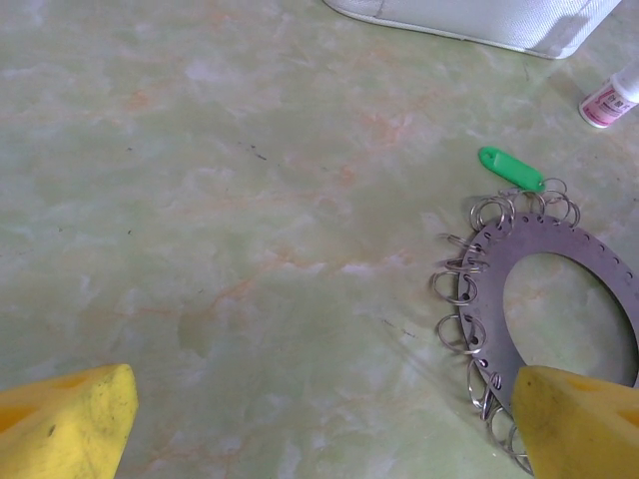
**In the gripper's frame of reference, is the small white bottle up or down from the jaws' axis, and how much? No need to be exact.**
21mm up

**How far does the small white bottle sit to either side of the jaws? No need to be exact.**
217mm right

**fingertips to the green key under 290mm?**
yes

**How far should the end effector advance along its axis to be level with the small white bottle? No need to be exact.**
244mm

